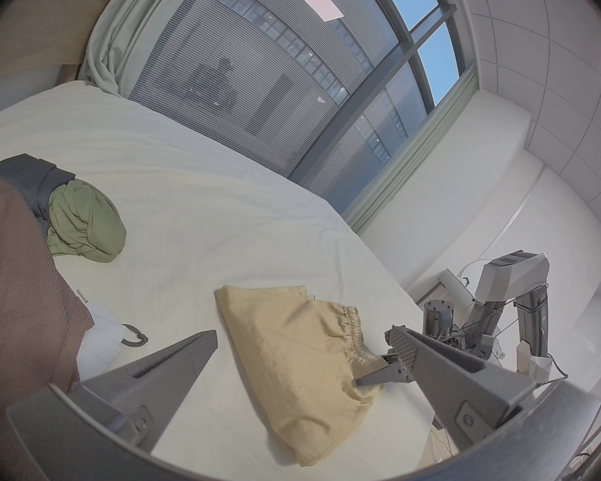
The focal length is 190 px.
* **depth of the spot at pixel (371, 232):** 216.4 cm
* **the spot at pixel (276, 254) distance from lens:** 44.5 cm
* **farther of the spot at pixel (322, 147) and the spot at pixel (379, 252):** The spot at pixel (379, 252)
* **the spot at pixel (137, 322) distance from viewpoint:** 15.3 cm
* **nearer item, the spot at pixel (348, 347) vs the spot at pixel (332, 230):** The spot at pixel (348, 347)
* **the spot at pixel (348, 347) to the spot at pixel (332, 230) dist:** 72.3 cm
